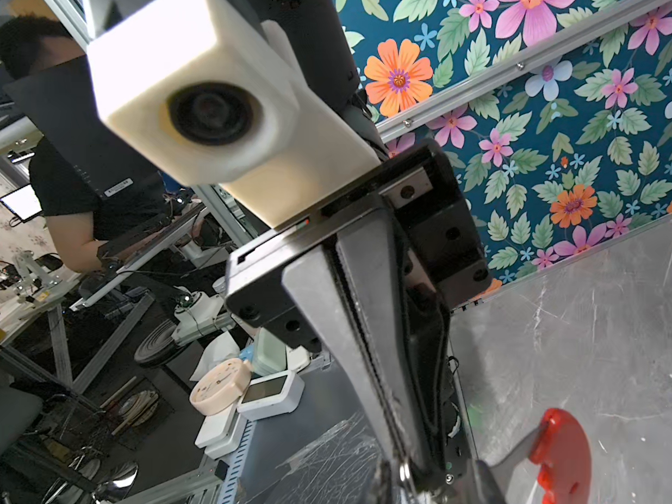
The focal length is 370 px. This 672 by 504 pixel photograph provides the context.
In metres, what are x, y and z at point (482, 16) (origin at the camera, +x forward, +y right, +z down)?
(0.576, 0.240, -0.362)

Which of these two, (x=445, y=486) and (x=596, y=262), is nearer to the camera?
(x=445, y=486)

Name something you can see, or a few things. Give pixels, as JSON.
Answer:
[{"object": "red inner strip", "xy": [560, 485]}]

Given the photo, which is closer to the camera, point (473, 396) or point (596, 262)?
point (473, 396)

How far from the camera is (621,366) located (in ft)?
1.540

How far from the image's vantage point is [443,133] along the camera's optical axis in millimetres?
669

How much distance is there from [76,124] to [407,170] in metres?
0.849

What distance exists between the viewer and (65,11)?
2.148ft

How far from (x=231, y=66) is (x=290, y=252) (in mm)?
70

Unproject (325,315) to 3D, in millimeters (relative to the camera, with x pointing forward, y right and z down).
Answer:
(126, -2, 20)

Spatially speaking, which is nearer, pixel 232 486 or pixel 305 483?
pixel 305 483

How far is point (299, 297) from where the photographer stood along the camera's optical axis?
0.134 m

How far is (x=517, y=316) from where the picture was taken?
0.660m

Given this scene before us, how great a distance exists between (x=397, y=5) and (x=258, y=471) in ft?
2.661

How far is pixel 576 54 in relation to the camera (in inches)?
22.83

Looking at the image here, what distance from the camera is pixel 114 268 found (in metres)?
0.931

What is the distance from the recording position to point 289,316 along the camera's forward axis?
16.7 cm

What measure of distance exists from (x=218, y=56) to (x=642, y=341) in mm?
659
